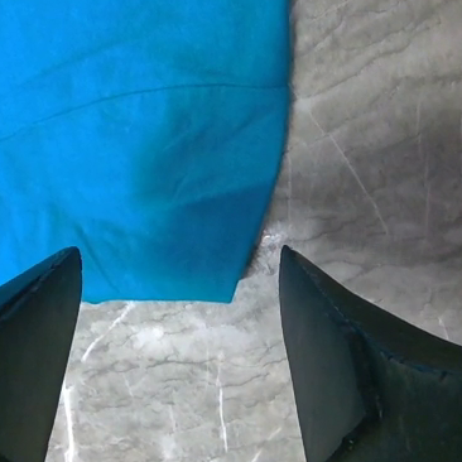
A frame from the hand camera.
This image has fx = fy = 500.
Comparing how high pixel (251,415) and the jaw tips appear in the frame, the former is lower.
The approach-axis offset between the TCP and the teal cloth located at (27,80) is 6 centimeters.
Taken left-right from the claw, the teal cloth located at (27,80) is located 6 centimeters left.
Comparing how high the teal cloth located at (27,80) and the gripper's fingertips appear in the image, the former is higher.
